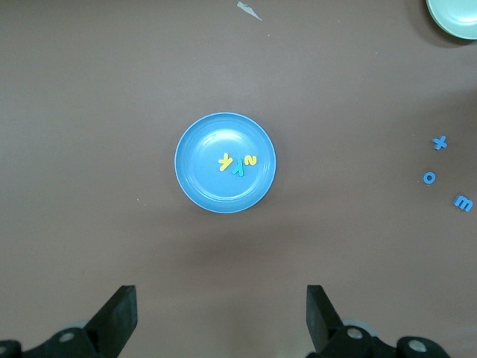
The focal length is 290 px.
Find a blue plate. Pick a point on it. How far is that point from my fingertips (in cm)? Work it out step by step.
Where the fingertips would meet: pixel (222, 291), depth ≈ 16.4 cm
Blue plate: pixel (226, 160), depth ≈ 58.2 cm
Forward = object depth − fingertip depth = 58.2 − 16.4 = 41.8 cm
Right of the fingertips ≈ -1.9 cm
Down from the fingertips ≈ -10.6 cm
Total distance = √(forward² + right² + down²) = √(41.8² + (-1.9)² + (-10.6)²) = 43.2 cm
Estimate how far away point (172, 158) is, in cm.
58.5
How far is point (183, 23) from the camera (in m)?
0.546
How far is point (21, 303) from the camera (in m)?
0.625
